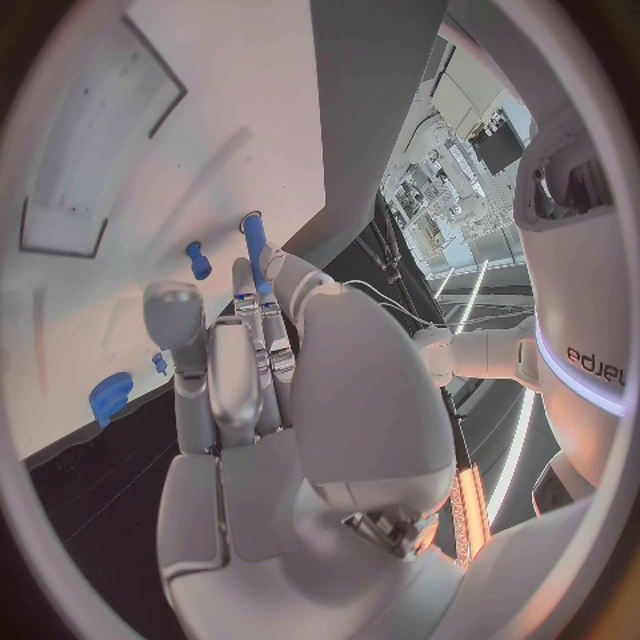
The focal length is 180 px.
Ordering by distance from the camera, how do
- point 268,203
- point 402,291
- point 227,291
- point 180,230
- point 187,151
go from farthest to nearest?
point 402,291, point 227,291, point 268,203, point 180,230, point 187,151

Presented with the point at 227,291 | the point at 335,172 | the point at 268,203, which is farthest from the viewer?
the point at 227,291

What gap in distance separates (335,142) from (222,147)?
0.356 ft

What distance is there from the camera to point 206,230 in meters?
0.11

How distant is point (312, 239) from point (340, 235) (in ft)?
0.48

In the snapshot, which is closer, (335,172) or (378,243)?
(335,172)

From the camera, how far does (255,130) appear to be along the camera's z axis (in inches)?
3.08

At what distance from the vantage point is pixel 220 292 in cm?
20.2

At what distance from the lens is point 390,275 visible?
0.63m

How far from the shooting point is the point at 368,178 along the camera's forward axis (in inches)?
9.99

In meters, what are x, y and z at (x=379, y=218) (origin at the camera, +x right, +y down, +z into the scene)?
(0.245, -0.301, 0.600)

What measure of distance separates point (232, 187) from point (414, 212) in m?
3.64

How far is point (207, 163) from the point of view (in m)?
0.07

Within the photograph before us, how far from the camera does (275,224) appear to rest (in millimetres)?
179

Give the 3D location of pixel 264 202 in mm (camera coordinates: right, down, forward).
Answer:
(-41, -80, 137)

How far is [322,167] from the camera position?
0.505 ft

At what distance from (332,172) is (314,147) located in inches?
2.28

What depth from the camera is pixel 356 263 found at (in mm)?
643

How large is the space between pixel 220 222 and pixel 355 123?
5.46 inches

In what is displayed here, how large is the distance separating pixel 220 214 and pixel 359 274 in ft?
1.93

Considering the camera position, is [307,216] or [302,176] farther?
[307,216]

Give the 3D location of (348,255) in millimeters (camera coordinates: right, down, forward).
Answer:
(131, -189, 642)

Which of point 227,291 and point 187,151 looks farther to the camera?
point 227,291
